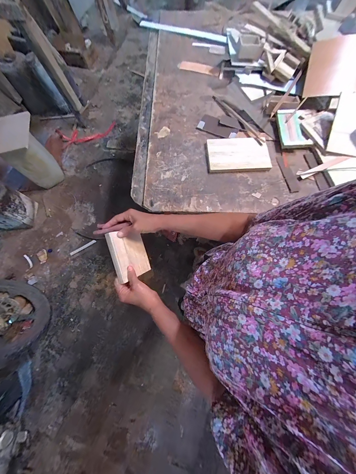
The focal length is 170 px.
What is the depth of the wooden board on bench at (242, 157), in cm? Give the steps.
Opposite edges: (206, 156), (269, 153)
True span ≈ 24.4 cm
Span in the image = √((269 - 206)² + (156 - 153)²) = 63 px
Distance = focal length × true span / span in the image = 170 × 24.4 / 63 = 65.8 cm
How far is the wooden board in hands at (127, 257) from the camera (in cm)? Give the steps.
Opposite edges: (111, 232), (126, 283)
True span ≈ 13.6 cm
Span in the image = √((126 - 111)² + (283 - 232)²) = 53 px
Distance = focal length × true span / span in the image = 170 × 13.6 / 53 = 43.6 cm
